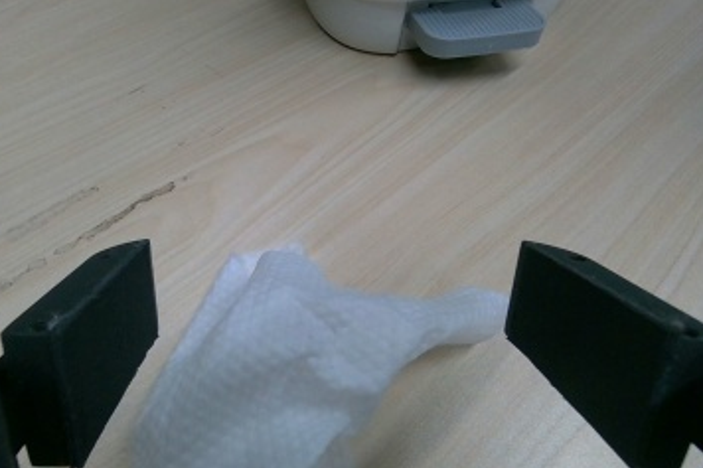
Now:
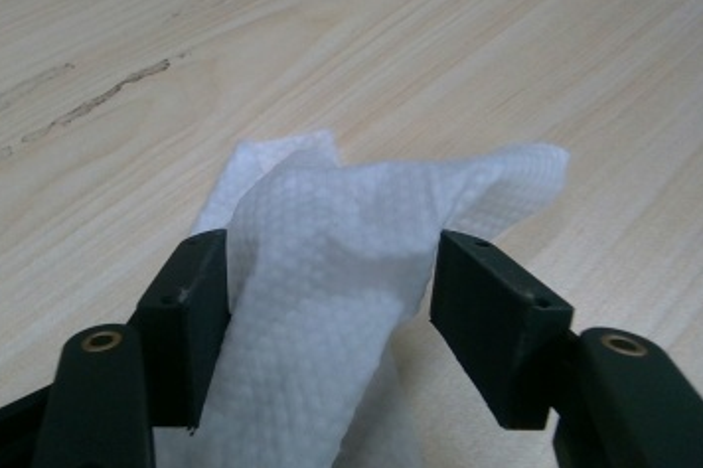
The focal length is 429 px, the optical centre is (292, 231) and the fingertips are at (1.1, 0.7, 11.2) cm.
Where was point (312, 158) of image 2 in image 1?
[287, 267]
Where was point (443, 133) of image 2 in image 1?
[395, 241]
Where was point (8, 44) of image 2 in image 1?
[47, 171]
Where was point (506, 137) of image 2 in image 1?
[448, 244]
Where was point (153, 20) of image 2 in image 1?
[163, 148]
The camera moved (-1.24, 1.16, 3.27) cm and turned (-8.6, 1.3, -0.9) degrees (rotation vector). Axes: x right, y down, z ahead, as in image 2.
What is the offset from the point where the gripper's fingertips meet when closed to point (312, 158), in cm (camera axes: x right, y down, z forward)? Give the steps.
Same point in image 1: (287, 267)
Lens distortion: small
Without the rotation = (287, 267) rotated by (8.6, -1.3, 0.9) degrees = (277, 202)
Parallax in y = 202 - 158 = 44 px
Pixels from centre = 202 - 231 = -29 px
Depth = (focal length * move down - pixels from centre * move ahead) / parallax = (429 * 1.16 - (-29) * 3.27) / 44 = (497.64 - (-94.83)) / 44 = 592.47 / 44 = 13.5 cm
Right of the camera = (x - centre x) * depth / focal length = (312 - 292) * 13.5 / 429 = 0.6 cm
Down from the camera = (y - centre y) * depth / focal length = (158 - 231) * 13.5 / 429 = -2.3 cm
From the fingertips = (right, down, depth) - fingertips = (0.6, -2.3, 13.5) - (1.1, 0.7, 11.2) = (-0.5, -3.0, 2.3) cm
Between the fingers? no
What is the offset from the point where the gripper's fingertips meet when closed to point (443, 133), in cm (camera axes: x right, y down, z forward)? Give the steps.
Same point in image 1: (395, 241)
Lens distortion: small
Without the rotation = (395, 241) rotated by (8.6, -1.3, 0.9) degrees = (386, 178)
Parallax in x = 386 - 443 = -57 px
Pixels from centre = 386 - 292 = 94 px
Depth = (focal length * move right - pixels from centre * move ahead) / parallax = (429 * (-1.24) - 94 * 3.27) / (-57) = (-531.96 - 307.38) / (-57) = -839.34 / (-57) = 14.7 cm
Right of the camera = (x - centre x) * depth / focal length = (443 - 292) * 14.7 / 429 = 5.2 cm
Down from the camera = (y - centre y) * depth / focal length = (133 - 231) * 14.7 / 429 = -3.4 cm
From the fingertips = (right, down, depth) - fingertips = (5.2, -3.4, 14.7) - (1.1, 0.7, 11.2) = (4.1, -4.1, 3.5) cm
Between the fingers? no
